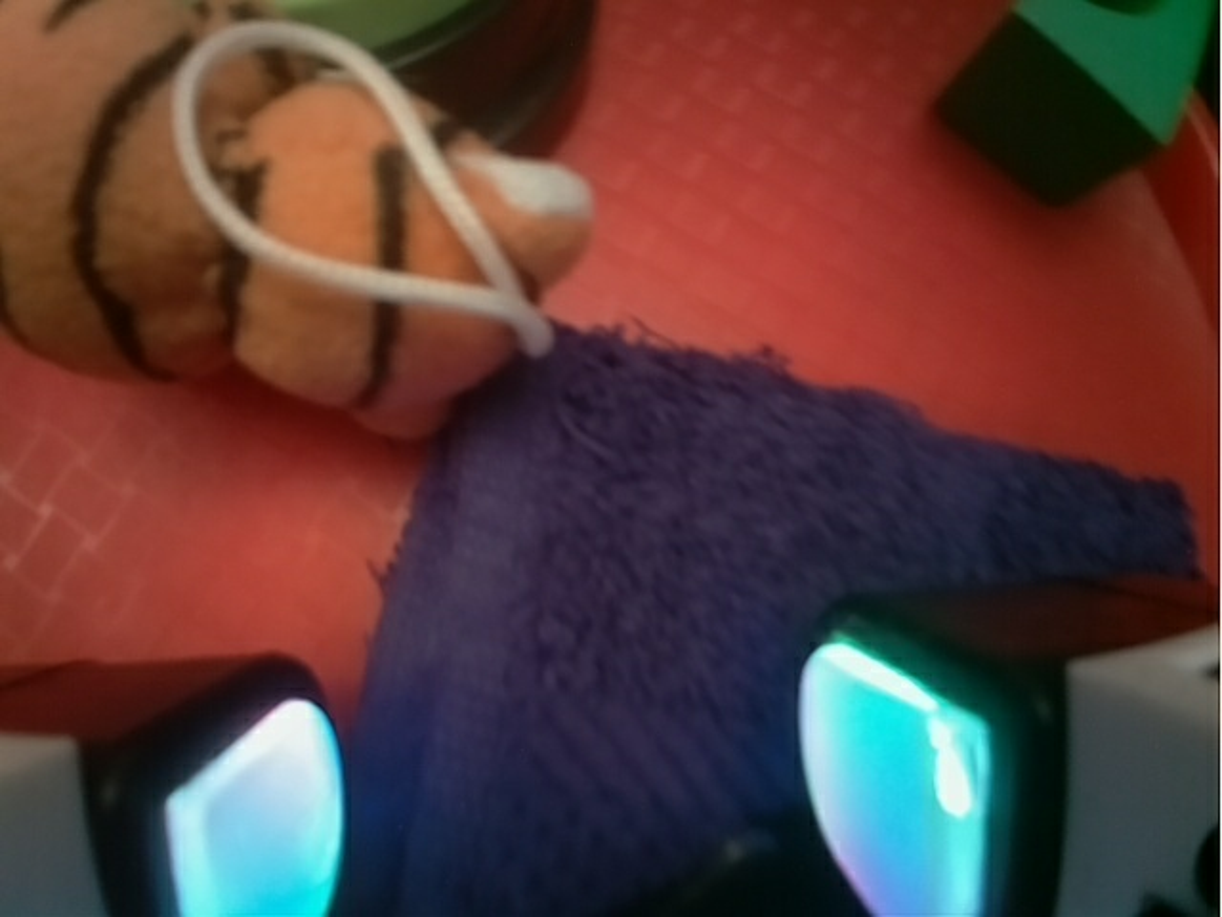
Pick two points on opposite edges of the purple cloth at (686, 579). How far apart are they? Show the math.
Physical size ≈ 5.4 cm
Opposite edges: (553, 353), (797, 766)
Size in pixels = √((797 − 553)² + (766 − 353)²) = 480 px
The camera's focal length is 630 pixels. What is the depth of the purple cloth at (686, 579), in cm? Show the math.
Distance = focal length × physical size ÷ size in pixels = 630 × 5.4 ÷ 480 = 7.1 cm
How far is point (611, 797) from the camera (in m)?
0.064
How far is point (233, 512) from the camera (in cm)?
8.3
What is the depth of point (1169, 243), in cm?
11.0
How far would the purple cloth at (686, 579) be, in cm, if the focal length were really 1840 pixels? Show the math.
Distance = focal length × physical size ÷ size in pixels = 1840 × 5.4 ÷ 480 = 20.7 cm
